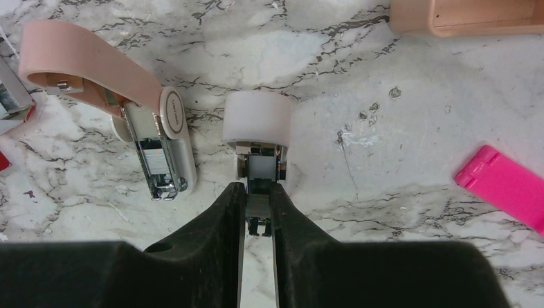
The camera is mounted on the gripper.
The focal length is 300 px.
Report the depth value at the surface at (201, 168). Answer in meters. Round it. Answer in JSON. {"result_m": 0.17}
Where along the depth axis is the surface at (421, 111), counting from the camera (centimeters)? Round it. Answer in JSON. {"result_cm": 15}
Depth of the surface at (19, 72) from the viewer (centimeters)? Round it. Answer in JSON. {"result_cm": 9}
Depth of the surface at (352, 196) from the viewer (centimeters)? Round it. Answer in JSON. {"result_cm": 18}
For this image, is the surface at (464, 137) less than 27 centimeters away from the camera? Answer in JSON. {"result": true}
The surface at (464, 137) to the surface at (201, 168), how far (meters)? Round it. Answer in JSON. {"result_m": 0.14}
